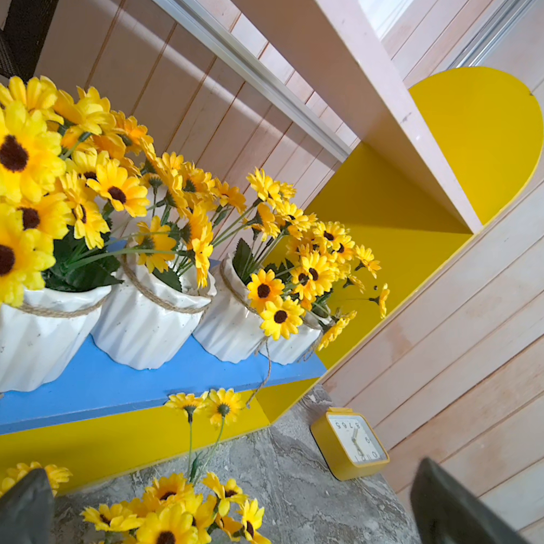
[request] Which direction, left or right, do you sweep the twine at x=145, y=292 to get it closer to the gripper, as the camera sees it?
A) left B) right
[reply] B) right
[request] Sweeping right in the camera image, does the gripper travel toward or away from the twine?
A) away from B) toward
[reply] A) away from
